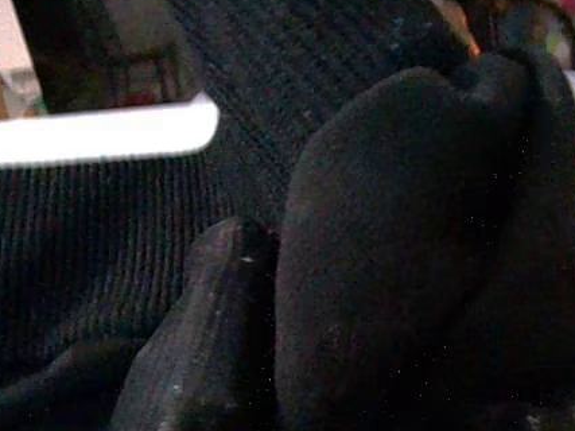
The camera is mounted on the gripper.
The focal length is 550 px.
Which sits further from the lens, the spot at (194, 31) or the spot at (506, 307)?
the spot at (194, 31)
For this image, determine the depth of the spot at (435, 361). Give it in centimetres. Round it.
6 cm
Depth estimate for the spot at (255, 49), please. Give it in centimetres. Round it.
8 cm
